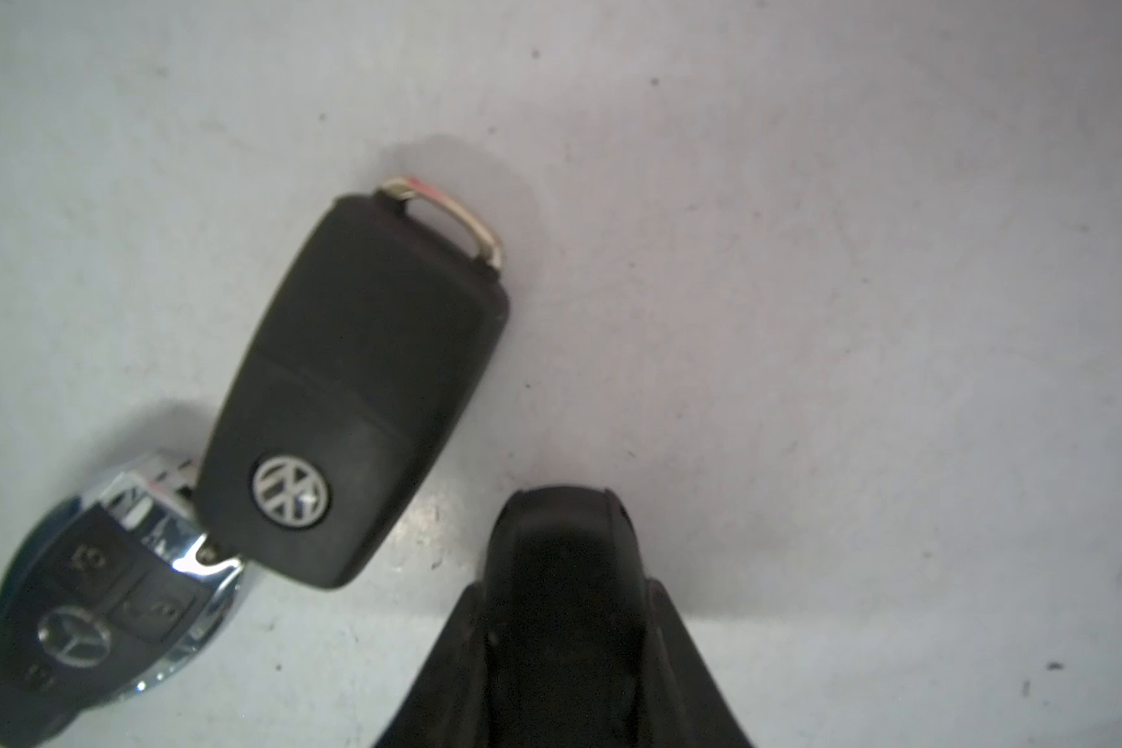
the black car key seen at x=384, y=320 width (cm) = 3.3
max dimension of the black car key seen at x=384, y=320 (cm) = 6.8
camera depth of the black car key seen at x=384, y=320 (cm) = 6.8
